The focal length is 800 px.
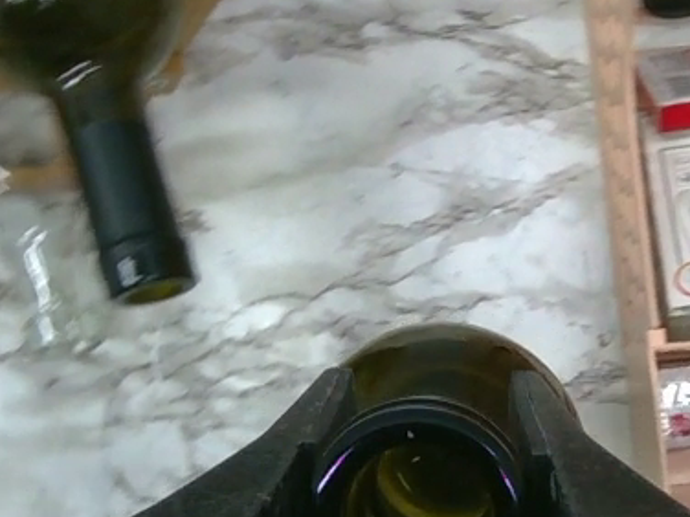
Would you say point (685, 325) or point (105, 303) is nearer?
point (685, 325)

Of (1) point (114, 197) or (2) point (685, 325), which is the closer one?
(1) point (114, 197)

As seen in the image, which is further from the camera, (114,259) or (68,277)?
(68,277)

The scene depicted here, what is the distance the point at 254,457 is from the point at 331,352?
0.305m

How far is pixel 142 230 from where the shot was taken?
0.265 m

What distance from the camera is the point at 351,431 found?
0.108 meters

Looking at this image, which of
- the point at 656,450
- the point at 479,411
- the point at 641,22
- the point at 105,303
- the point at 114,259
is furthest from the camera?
the point at 105,303

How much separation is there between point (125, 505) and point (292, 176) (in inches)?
7.37

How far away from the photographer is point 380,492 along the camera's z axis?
4.41 inches

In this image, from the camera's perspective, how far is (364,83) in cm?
43.0

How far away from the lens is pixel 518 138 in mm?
405

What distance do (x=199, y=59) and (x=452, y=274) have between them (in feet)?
0.606

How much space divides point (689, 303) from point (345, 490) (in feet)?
0.756

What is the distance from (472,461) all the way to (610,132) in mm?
302

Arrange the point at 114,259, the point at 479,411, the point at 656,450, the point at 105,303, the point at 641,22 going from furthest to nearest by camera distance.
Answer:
the point at 105,303 → the point at 641,22 → the point at 656,450 → the point at 114,259 → the point at 479,411

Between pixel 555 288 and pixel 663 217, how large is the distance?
0.079 m

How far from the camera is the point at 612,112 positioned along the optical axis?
356 millimetres

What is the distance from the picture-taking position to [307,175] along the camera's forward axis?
0.428 meters

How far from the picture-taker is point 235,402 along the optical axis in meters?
0.413

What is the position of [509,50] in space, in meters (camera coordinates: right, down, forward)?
(0.087, -0.110, 0.415)

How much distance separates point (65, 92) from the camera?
28.0cm

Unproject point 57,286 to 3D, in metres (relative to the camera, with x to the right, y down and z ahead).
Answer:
(-0.150, 0.016, 0.449)

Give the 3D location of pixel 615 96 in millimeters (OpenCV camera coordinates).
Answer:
(120, -72, 341)
